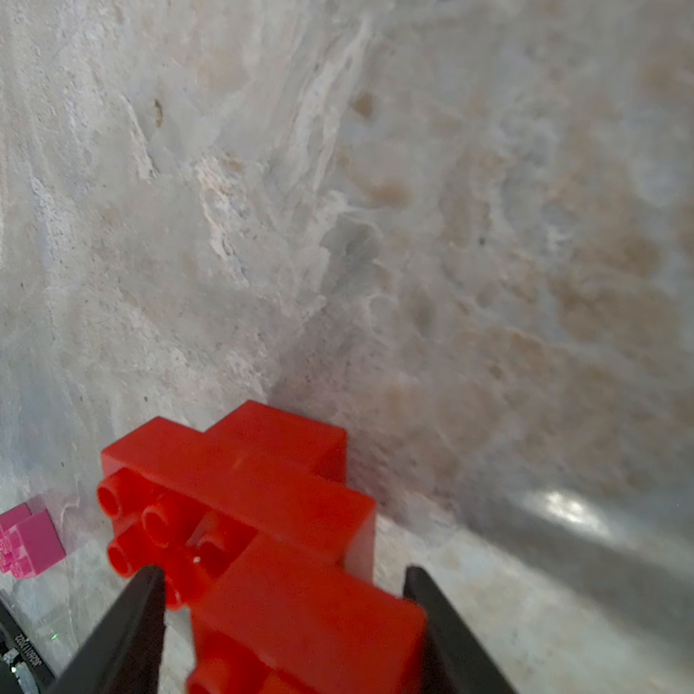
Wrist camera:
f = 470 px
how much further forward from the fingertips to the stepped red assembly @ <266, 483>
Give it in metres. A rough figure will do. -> 0.01 m.
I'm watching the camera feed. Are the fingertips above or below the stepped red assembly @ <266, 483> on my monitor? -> Below.
